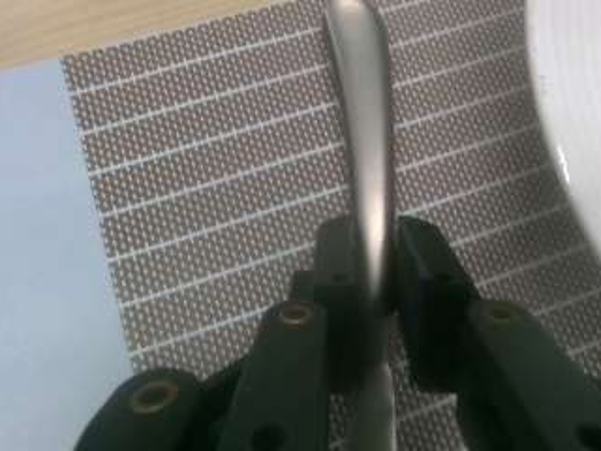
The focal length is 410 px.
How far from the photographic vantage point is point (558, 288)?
0.107m

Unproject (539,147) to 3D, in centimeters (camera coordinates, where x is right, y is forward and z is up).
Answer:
(7.1, 11.5, 2.3)

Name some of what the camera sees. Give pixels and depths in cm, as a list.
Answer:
- metal utensil handle [365,141]: 10.1 cm

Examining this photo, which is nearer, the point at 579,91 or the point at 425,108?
the point at 579,91

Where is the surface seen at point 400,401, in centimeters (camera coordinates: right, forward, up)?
(2.2, 8.7, -3.8)

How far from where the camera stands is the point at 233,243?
114 mm

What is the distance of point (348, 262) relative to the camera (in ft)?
0.268

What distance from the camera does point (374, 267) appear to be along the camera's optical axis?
91 millimetres

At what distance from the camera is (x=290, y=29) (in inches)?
4.94

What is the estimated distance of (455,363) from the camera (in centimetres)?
7.5

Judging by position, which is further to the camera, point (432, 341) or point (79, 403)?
point (79, 403)

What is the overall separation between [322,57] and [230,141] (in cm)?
3.6

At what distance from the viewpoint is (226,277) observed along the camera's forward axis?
11.3cm

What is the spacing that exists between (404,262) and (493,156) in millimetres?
54

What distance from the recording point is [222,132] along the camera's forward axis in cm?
12.0
